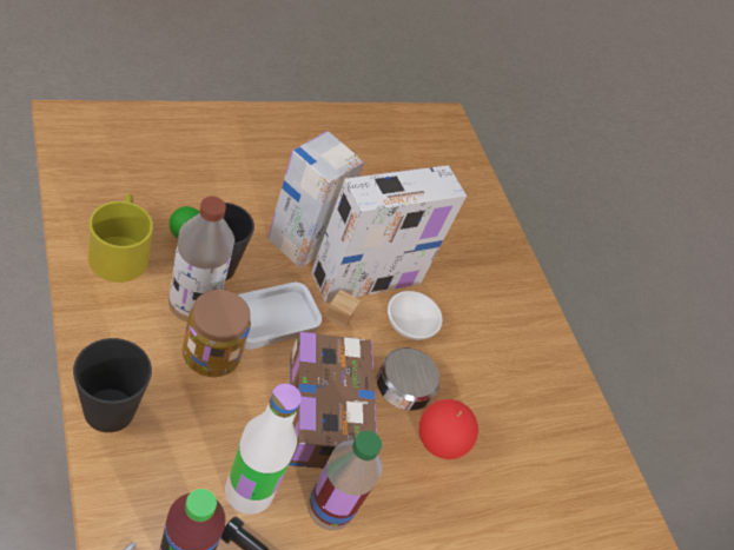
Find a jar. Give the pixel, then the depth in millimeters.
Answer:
[216, 333], 1064 millimeters

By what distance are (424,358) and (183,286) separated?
1.127ft

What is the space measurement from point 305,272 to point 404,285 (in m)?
0.152

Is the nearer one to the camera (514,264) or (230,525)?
(230,525)

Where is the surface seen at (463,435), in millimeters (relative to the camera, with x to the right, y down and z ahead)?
(123, 205, 1109)

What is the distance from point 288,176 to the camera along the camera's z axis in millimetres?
1198

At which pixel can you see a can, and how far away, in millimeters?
(408,378), 1177 millimeters

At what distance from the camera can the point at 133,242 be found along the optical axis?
4.041ft

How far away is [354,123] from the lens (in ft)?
4.987

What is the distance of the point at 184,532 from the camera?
2.925 ft

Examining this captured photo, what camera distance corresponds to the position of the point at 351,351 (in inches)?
45.06

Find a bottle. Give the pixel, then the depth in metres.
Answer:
(264, 454), 0.927 metres

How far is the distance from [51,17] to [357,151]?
1422 millimetres

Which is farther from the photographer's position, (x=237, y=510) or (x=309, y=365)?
(x=309, y=365)

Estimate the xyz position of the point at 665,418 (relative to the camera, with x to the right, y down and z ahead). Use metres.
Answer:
(0.746, 0.360, 2.172)

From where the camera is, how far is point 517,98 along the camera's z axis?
2.827 metres

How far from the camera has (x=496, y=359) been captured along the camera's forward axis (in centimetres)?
128.4

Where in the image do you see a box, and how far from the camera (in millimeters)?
(387, 231), 1171 millimeters

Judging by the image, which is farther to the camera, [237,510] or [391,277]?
[391,277]

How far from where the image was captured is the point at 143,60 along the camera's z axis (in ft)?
8.060

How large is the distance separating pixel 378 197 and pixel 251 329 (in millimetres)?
257
